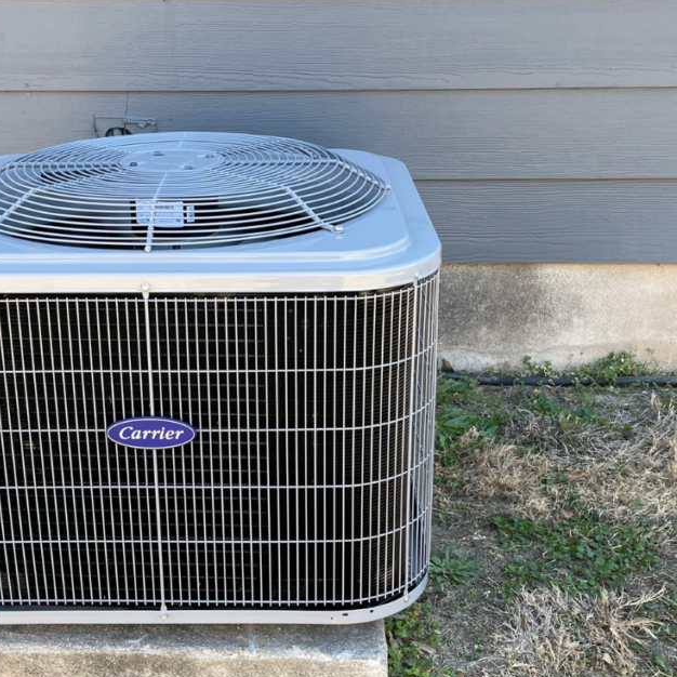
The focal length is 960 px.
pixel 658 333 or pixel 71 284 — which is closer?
pixel 71 284

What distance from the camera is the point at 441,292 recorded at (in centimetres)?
378

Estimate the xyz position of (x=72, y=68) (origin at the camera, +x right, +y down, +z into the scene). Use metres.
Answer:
(-0.94, -0.95, 3.38)

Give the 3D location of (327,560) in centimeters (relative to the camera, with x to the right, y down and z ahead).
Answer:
(-2, 49, 210)

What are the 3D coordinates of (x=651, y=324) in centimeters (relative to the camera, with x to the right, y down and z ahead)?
(121, -5, 385)

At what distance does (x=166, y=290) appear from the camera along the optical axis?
185 centimetres

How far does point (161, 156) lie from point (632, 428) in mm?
1990

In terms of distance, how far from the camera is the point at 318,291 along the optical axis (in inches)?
73.7

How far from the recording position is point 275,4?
3347 mm

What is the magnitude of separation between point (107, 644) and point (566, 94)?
2449 millimetres

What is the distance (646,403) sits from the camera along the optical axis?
145 inches

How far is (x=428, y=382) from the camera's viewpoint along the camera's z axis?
217 centimetres

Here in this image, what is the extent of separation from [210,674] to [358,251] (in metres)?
1.05

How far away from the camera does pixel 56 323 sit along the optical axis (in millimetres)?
1871

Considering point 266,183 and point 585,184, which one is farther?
point 585,184

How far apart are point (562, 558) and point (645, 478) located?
546 mm

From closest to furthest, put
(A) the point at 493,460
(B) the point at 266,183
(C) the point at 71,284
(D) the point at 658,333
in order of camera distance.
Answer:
(C) the point at 71,284 < (B) the point at 266,183 < (A) the point at 493,460 < (D) the point at 658,333

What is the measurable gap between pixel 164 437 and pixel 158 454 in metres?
0.05

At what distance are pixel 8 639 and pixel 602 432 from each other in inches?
85.7

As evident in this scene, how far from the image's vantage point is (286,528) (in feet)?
6.75

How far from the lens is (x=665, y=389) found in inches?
148

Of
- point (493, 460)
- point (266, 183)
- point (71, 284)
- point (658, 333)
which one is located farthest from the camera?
point (658, 333)

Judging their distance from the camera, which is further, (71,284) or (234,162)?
(234,162)
